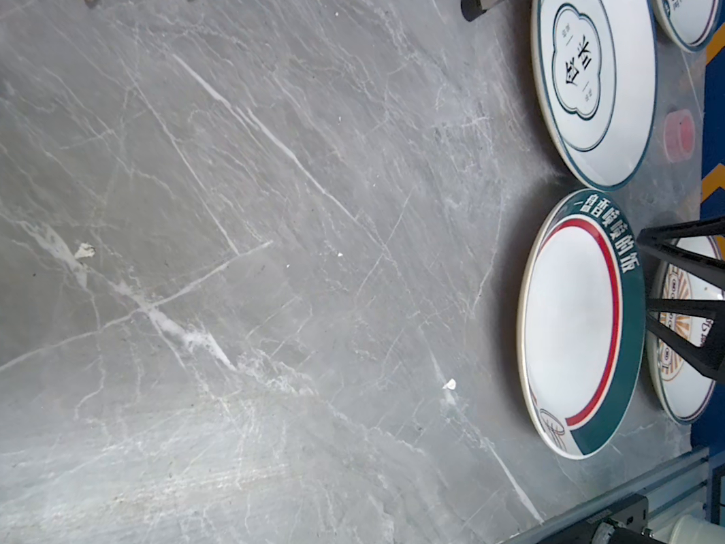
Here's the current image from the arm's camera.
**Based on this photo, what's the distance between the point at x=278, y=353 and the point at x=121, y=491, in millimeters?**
Around 96 mm.

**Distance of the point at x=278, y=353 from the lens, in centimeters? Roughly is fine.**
Around 23 cm.

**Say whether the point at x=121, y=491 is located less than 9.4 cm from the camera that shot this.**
Nope.

